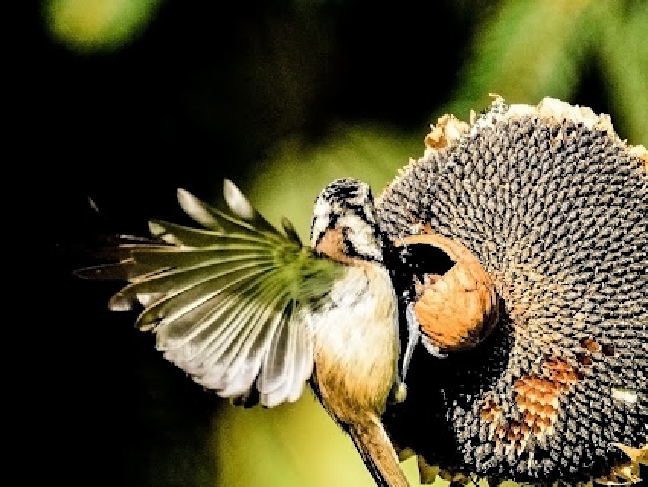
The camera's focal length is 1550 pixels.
How broad is the brown nut located at x=455, y=298, in cm? Digits only.
3.6

How long would a straight line from the bird located at x=281, y=313 to the brown nut located at x=455, y=298 be, in cm? Digits only.
6.6

The bird located at x=281, y=313 is how far from the camera, in cm? Digits only.
43.6

Work out how far the brown nut located at x=455, y=298 is from the camera's viewpoint. (Unit: cm) Digits only.
48.1

